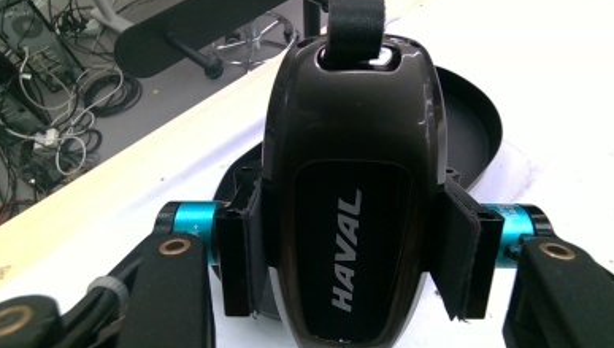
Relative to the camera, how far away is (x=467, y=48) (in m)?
0.416

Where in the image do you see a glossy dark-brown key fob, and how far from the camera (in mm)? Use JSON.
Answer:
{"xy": [346, 177], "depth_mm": 81}

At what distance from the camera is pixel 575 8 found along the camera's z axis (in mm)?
444

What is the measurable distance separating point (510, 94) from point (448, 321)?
10.08 inches

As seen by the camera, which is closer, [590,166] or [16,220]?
[590,166]

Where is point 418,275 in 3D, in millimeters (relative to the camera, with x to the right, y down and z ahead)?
(29, 27, 90)

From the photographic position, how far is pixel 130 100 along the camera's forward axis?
133.4 centimetres

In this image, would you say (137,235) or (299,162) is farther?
(137,235)

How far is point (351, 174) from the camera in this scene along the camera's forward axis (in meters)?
0.081

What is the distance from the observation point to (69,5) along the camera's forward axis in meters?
1.580

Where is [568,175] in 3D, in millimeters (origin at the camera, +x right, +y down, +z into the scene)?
(241, 1, 313)

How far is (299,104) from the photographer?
0.257ft

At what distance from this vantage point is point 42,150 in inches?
47.16

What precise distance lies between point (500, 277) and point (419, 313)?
72 mm

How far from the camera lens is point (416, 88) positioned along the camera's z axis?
78 mm

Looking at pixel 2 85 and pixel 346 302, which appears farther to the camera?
pixel 2 85

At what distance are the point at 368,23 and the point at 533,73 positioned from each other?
40.5 cm

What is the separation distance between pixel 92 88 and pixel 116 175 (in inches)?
48.83
